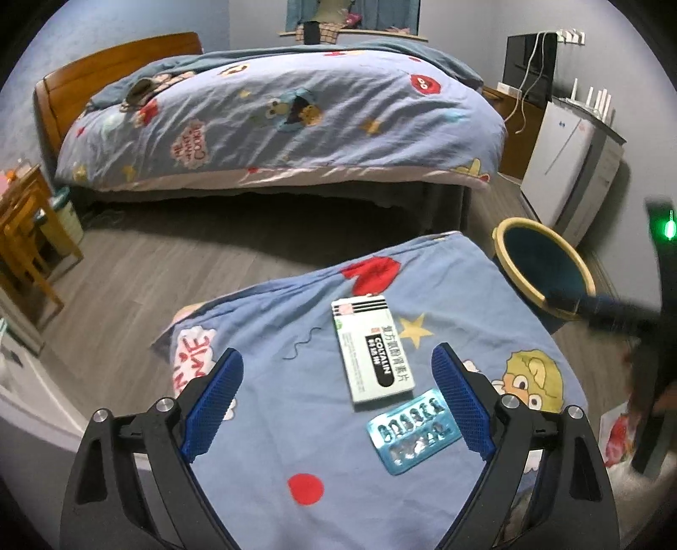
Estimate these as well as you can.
Between the white medicine box seen at [372, 348] and the blue blister pack seen at [414, 431], which is at greater depth?
The white medicine box.
The spot at pixel [279, 228] or the blue cartoon-print cover seen at [295, 401]: which one is farther away from the camera?
The spot at pixel [279, 228].
How far is it from the white medicine box seen at [372, 348] over to the blue cartoon-print cover seen at [295, 401]? Answer in centimeters. Round it. Say it as you would aloud.
Eleven centimetres.
Say whether the spot at pixel [161, 135] sits closer to the lens than the spot at pixel [288, 365] does. Write 1 for yes and 0 for no.
0
What's the depth to the spot at pixel [210, 357]? Answer in centimeters. Round it. Say it as you would aloud.
Twenty-seven centimetres.
Tell me the distance from the viewpoint to the spot at pixel [490, 93]. Answer in centimeters. Round it. Say it as you would aloud.
One hundred eight centimetres.
